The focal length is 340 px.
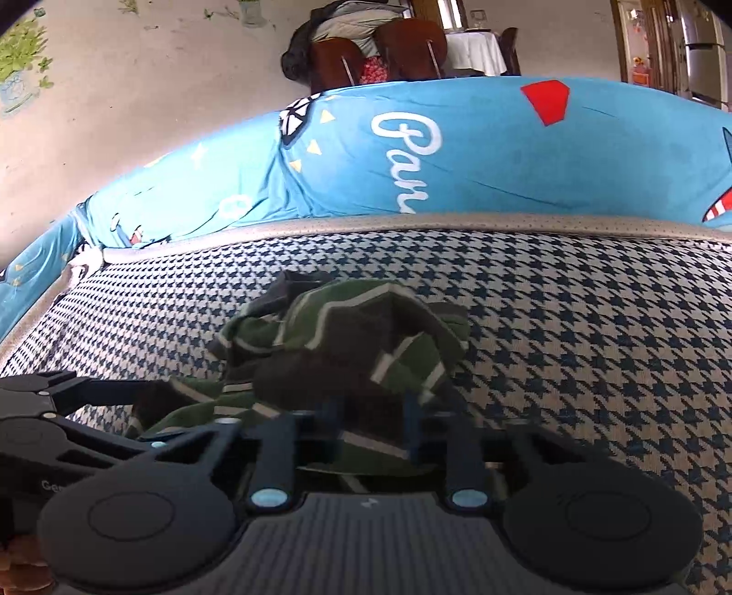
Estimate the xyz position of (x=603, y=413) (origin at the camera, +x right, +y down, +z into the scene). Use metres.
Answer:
(0.149, 0.061, 0.173)

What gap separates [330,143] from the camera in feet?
1.30

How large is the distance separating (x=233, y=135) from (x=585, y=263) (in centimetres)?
49.8

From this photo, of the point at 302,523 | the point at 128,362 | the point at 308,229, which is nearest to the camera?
the point at 302,523

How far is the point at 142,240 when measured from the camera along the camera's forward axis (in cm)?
61.1

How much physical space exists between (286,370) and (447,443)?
12.6cm

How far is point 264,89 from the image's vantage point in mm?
1368

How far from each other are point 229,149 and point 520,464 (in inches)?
21.32

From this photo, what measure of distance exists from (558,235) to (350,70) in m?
1.58

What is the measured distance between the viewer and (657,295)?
219 mm

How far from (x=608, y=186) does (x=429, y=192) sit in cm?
21.8

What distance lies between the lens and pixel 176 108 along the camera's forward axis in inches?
40.55

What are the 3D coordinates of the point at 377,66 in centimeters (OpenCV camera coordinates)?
(4.3, -125.2, 135.9)

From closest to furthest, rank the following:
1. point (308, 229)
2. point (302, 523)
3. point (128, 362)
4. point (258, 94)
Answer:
1. point (302, 523)
2. point (128, 362)
3. point (308, 229)
4. point (258, 94)

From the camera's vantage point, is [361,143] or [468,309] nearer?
[468,309]

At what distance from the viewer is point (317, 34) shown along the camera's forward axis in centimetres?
120.5

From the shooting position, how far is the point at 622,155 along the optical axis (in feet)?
0.90

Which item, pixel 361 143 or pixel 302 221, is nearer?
pixel 361 143

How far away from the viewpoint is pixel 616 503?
0.148ft

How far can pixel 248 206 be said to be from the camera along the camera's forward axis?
477 mm

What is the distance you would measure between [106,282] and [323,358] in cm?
63.4

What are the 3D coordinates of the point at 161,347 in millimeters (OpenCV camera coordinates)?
(-237, 33, 339)

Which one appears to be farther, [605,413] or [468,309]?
[468,309]
